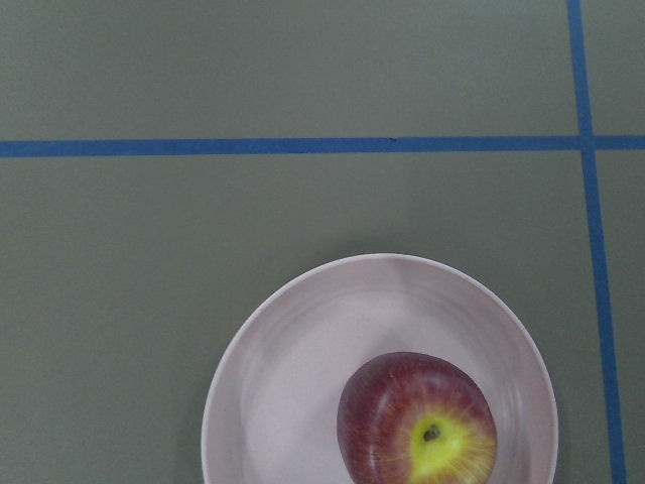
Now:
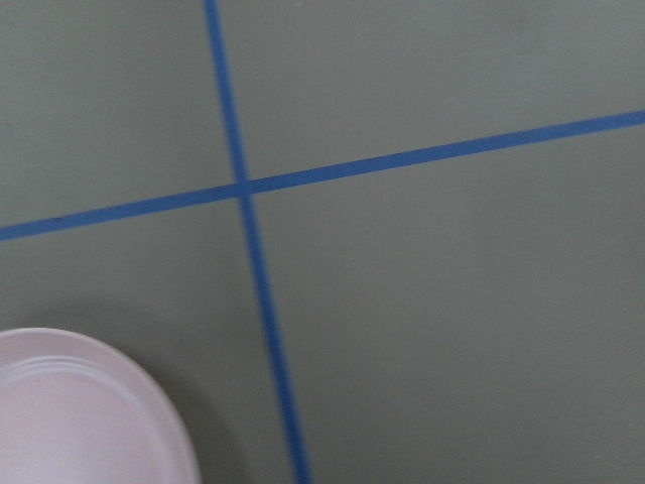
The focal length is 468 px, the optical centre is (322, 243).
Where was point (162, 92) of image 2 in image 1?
[506, 20]
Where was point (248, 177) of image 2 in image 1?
[592, 133]
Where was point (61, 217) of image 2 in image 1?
[395, 137]
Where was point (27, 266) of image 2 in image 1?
[356, 186]
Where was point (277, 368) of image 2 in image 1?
[610, 327]
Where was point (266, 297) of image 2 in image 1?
[603, 256]
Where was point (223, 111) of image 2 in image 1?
[567, 55]
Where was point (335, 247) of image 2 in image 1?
out of view
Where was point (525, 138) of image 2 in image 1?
out of view
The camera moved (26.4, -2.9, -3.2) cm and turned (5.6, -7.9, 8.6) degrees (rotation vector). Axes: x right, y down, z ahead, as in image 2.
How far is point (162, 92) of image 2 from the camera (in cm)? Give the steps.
Same point in image 1: (506, 20)
Lens distortion: small
Corrected for the turn = (506, 20) rotated by (-5.6, 7.9, -8.6) degrees = (541, 33)
Parallax in x = 541 - 162 = 379 px
Pixels from centre = 541 - 322 = 219 px
Depth = (focal length · move right - pixels from centre · move ahead) / parallax = (468 · 26.4 - 219 · (-3.2)) / 379 = (12355.2 - (-700.8)) / 379 = 13056 / 379 = 34.4 cm
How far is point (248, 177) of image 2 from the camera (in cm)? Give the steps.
Same point in image 1: (592, 133)
Lens distortion: small
Corrected for the turn = (592, 133) rotated by (-5.6, 7.9, -8.6) degrees = (660, 126)
Parallax in x = 660 - 248 = 412 px
Pixels from centre = 660 - 322 = 338 px
Depth = (focal length · move right - pixels from centre · move ahead) / parallax = (468 · 26.4 - 338 · (-3.2)) / 412 = (12355.2 - (-1081.6)) / 412 = 13436.8 / 412 = 32.6 cm
